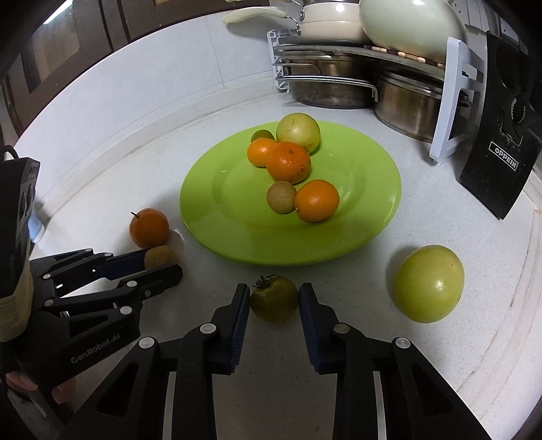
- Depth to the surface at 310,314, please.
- 9.0cm
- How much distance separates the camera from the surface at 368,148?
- 20.1cm
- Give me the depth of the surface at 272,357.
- 11.3cm
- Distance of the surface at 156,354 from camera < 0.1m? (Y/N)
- Y
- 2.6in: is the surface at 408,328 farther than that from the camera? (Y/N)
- Y
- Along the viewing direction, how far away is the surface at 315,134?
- 19.9cm
